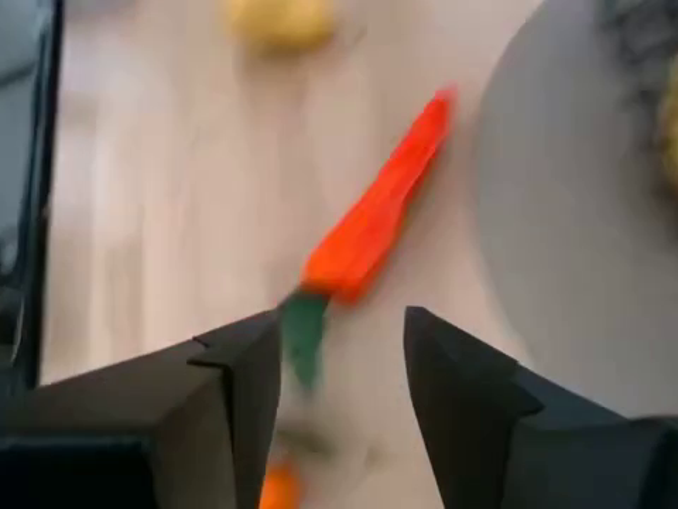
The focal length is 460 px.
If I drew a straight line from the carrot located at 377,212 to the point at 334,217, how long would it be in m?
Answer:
roughly 0.048 m
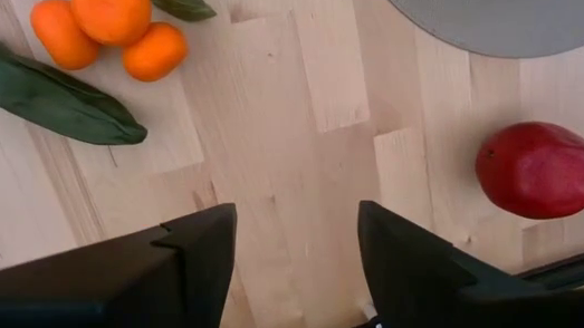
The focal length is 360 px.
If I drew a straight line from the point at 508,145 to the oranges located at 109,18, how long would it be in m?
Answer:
roughly 0.303 m
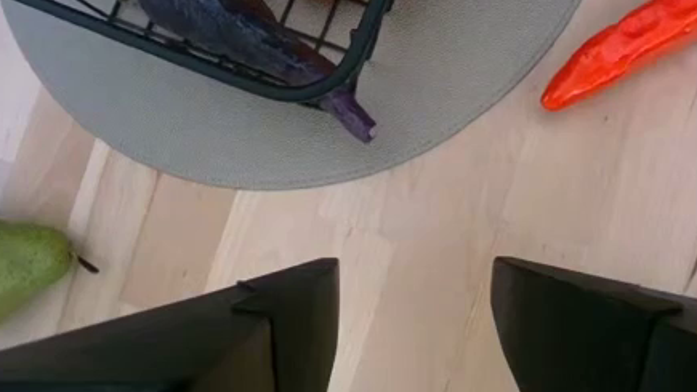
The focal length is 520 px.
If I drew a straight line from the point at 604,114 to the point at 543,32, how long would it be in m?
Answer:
roughly 0.058 m
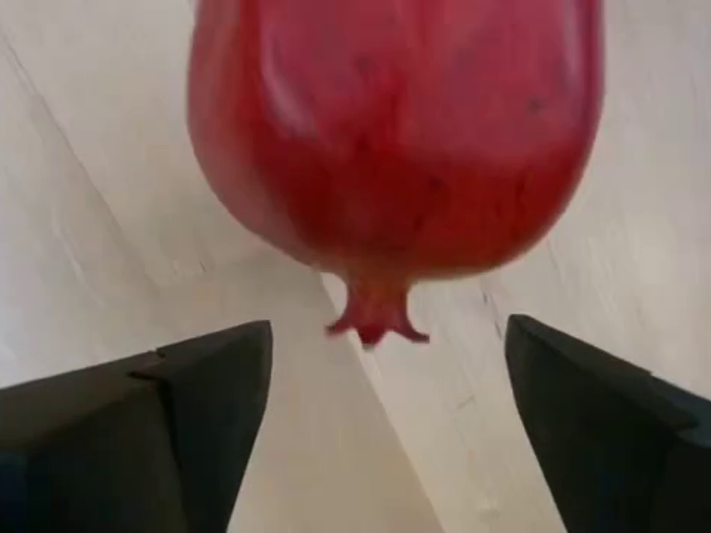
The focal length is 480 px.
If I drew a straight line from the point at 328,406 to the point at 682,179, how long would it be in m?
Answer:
roughly 0.140 m
